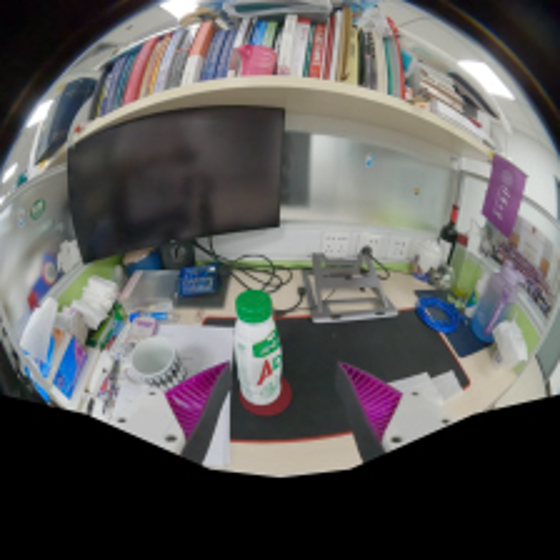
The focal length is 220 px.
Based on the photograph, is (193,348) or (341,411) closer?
(341,411)

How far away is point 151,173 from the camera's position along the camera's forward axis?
0.380 m

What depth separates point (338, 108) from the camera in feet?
1.213

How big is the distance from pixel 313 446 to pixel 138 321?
0.440 metres

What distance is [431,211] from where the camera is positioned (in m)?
0.622

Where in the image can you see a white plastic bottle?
(258,351)

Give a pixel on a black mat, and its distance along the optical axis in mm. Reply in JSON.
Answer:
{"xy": [301, 376], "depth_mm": 369}

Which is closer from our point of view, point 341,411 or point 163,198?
point 341,411

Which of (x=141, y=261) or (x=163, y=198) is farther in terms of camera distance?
(x=141, y=261)

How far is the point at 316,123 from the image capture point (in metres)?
0.478

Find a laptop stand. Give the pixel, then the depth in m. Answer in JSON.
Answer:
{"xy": [338, 296], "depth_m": 0.583}

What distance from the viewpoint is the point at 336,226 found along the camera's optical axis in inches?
24.86

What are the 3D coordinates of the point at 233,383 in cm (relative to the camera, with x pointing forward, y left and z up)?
(34.9, 8.4, -18.6)

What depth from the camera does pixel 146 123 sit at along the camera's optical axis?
307 millimetres

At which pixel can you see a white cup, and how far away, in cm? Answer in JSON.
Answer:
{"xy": [151, 363], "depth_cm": 30.3}

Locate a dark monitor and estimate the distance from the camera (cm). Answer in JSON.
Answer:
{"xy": [171, 181], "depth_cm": 41.1}

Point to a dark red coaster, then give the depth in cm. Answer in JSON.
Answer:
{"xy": [268, 408], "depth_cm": 30.8}

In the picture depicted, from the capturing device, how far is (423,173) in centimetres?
55.3

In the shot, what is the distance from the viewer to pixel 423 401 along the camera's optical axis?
0.074 metres

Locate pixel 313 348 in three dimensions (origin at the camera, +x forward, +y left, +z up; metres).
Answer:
(0.426, -0.066, -0.142)

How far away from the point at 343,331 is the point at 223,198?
0.414m

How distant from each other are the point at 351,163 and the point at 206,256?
0.520 meters

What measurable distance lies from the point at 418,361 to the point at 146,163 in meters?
0.733
